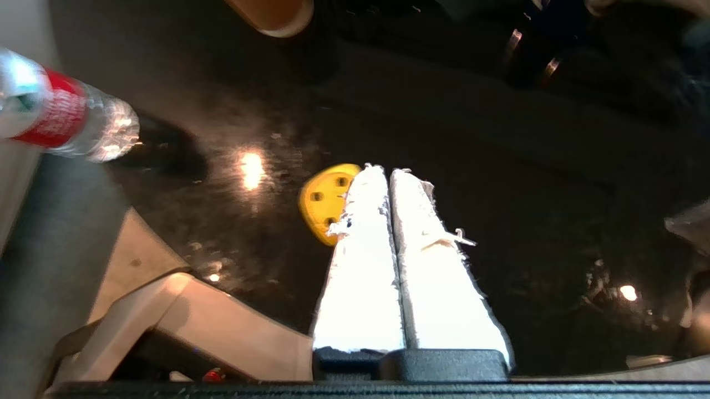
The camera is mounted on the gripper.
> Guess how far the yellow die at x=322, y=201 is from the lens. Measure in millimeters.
about 270 millimeters
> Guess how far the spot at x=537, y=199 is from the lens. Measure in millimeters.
about 291 millimeters
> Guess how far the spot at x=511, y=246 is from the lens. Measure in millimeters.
about 290 millimeters
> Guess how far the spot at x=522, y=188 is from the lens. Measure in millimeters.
about 294 millimeters
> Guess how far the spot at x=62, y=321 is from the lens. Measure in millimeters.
about 870 millimeters
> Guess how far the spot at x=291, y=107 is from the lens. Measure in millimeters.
about 341 millimeters
